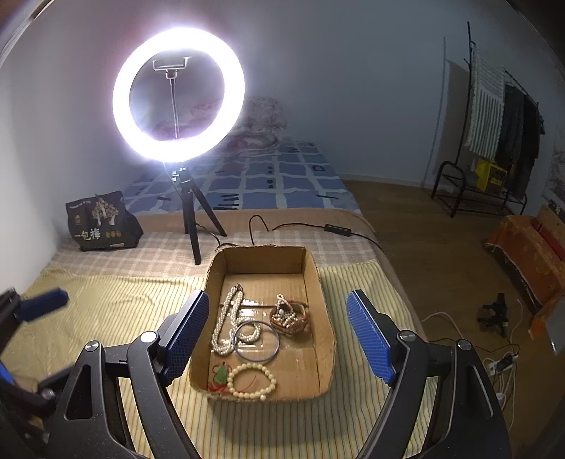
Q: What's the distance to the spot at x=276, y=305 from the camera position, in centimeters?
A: 34
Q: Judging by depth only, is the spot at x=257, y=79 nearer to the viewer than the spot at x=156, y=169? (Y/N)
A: N
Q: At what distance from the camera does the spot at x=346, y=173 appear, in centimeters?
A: 171
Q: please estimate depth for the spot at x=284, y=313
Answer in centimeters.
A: 34
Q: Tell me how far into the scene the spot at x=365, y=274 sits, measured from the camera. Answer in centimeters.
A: 41
